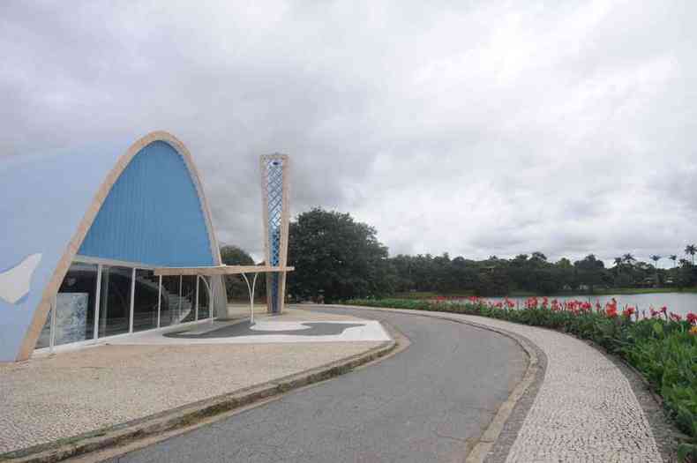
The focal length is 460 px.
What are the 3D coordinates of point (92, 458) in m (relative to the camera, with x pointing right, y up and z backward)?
(-2.40, -2.13, -4.32)

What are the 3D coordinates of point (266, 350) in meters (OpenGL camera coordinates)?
(-1.85, -2.69, -10.43)

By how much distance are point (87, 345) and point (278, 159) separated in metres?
15.7

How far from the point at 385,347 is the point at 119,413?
260 inches

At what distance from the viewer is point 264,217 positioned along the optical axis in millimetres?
25125

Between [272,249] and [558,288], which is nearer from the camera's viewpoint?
[272,249]

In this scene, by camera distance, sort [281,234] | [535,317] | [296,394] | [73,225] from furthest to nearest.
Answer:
[281,234]
[535,317]
[73,225]
[296,394]

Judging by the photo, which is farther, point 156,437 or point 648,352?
point 648,352

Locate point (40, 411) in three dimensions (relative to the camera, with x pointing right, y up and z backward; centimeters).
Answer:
(-367, -214, -549)

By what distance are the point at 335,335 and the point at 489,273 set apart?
45.5 m

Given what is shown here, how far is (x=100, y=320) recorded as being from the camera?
12.2m

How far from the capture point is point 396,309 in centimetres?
2792

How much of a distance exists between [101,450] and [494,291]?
173 feet

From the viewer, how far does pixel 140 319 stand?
14375mm

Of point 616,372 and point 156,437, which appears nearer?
point 156,437

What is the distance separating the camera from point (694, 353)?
623 cm

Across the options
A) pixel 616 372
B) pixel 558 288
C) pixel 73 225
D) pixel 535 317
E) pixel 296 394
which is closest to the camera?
pixel 296 394

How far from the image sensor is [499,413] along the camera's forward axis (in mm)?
5574

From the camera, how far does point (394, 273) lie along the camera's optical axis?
44781 millimetres

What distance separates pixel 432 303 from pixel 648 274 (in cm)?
3286

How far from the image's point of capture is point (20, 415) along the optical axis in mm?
5301

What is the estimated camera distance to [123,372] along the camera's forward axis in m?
7.89

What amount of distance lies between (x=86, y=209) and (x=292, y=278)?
1208 inches
